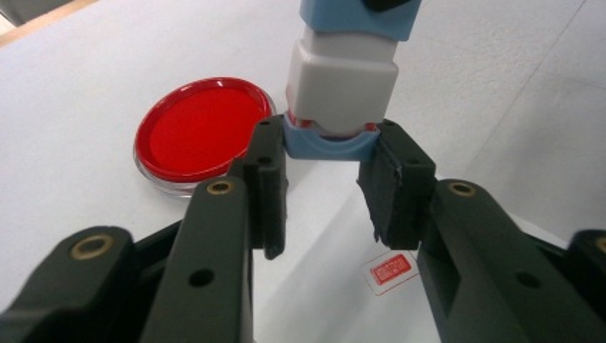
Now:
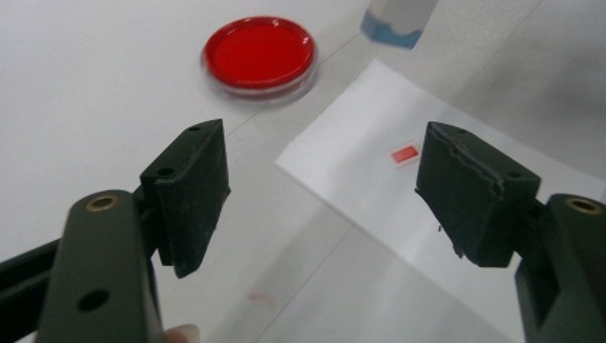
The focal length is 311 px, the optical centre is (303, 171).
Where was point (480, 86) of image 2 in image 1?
[499, 148]
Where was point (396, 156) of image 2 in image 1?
[378, 273]
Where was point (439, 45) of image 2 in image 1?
[439, 90]
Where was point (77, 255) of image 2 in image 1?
on the gripper
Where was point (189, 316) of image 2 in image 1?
out of view
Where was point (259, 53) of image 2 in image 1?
[204, 128]
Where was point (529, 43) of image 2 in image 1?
[563, 77]
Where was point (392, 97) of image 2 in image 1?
hidden
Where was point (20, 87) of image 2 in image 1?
out of view
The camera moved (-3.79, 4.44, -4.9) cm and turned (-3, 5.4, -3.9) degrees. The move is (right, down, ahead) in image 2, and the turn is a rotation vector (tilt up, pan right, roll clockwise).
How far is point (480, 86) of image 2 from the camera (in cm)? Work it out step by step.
Match in image 1: (499, 148)
Lens distortion: small
With the camera's turn undone = (499, 148) rotated by (3, -5.4, 3.9) degrees = (462, 145)
Disparity in y = 145 - 86 = 59 px
Pixels from centre = 145 - 171 = -26 px
Depth = (focal length * move down - pixels from centre * move ahead) / disparity = (311 * 4.44 - (-26) * (-4.9)) / 59 = (1380.84 - 127.4) / 59 = 1253.44 / 59 = 21.2 cm
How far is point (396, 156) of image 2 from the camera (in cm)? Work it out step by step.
Match in image 1: (378, 273)
Lens distortion: small
With the camera's turn undone = (378, 273) rotated by (3, -5.4, 3.9) degrees = (340, 257)
Disparity in y = 257 - 156 = 101 px
Pixels from centre = 257 - 171 = 86 px
Depth = (focal length * move down - pixels from centre * move ahead) / disparity = (311 * 4.44 - 86 * (-4.9)) / 101 = (1380.84 - (-421.4)) / 101 = 1802.24 / 101 = 17.8 cm
